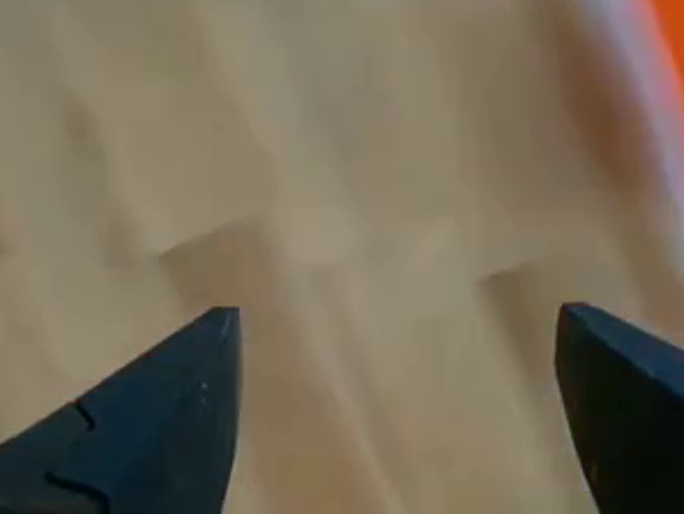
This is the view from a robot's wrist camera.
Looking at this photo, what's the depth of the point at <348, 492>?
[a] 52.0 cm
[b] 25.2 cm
[b] 25.2 cm
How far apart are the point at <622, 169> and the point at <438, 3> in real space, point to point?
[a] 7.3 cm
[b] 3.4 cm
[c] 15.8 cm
[a] 7.3 cm
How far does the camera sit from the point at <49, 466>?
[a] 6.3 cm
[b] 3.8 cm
[a] 6.3 cm
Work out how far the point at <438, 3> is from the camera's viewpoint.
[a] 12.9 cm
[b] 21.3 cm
[b] 21.3 cm
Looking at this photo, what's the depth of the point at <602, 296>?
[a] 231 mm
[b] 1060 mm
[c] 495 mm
[a] 231 mm
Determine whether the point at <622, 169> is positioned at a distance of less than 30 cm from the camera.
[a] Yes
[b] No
[a] Yes
